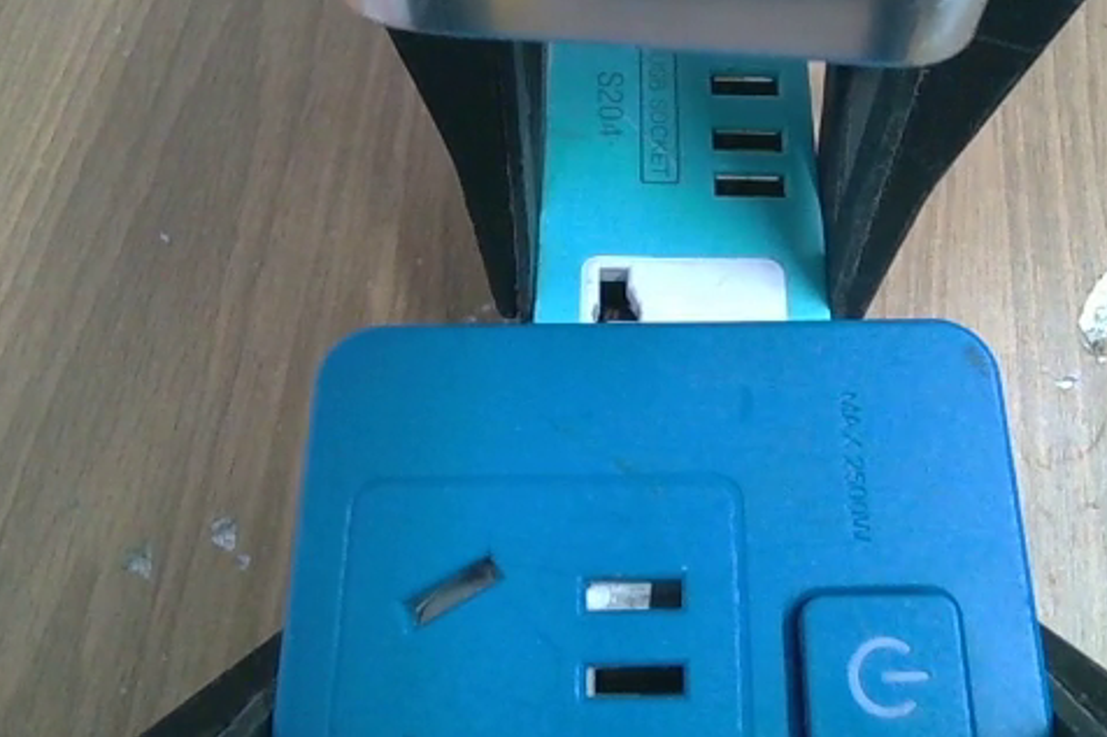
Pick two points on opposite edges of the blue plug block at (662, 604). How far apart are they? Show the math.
Real size ≈ 5.9 cm
Endpoints: (291, 604), (1031, 604)
Apparent size = 1031 − 291 = 740 px
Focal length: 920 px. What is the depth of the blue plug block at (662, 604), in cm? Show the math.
Depth = focal length × real size / apparent size = 920 × 5.9 / 740 = 7.3 cm
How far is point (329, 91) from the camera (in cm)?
20.0
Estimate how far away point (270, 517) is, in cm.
16.6
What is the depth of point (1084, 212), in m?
0.20
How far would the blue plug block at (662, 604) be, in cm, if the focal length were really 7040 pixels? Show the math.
Depth = focal length × real size / apparent size = 7040 × 5.9 / 740 = 56.1 cm
